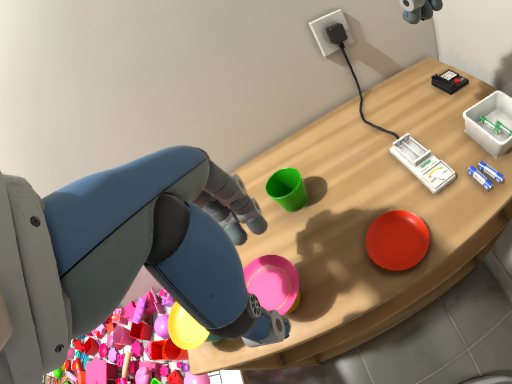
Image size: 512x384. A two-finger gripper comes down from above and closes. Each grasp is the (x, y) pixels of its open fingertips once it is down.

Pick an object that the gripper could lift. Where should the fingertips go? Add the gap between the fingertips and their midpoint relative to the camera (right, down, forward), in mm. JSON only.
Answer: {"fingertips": [[278, 213], [313, 190]], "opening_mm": 69, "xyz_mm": [66, 17, 399]}

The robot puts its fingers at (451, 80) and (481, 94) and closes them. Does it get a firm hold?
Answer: No

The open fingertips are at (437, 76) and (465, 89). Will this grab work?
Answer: Yes

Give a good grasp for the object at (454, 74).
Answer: [[429, 82], [455, 95]]

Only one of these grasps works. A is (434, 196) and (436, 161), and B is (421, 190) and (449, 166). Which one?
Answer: B

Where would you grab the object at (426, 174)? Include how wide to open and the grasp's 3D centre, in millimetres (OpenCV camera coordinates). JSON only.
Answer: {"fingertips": [[405, 174], [435, 152]], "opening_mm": 73, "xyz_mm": [271, -47, 332]}

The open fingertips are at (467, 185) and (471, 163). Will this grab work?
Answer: Yes

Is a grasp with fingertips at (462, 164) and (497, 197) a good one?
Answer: Yes

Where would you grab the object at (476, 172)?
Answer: [[464, 167], [494, 193]]

